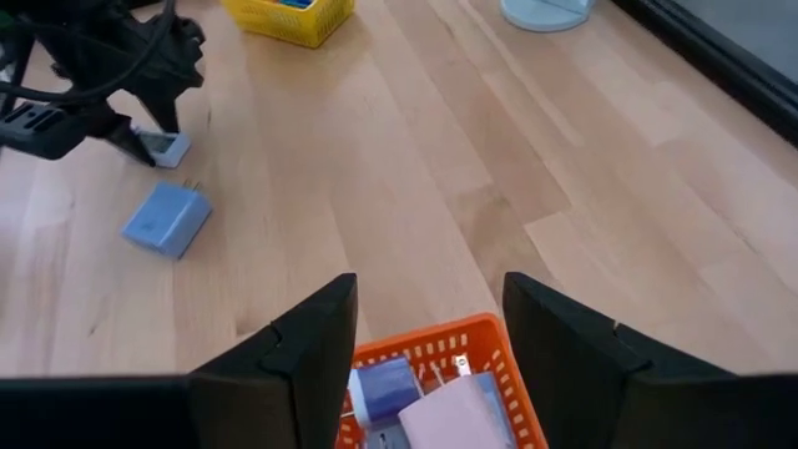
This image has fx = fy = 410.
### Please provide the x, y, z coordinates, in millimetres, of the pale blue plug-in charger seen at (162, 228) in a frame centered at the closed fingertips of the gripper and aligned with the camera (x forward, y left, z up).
(217, 201, 13)

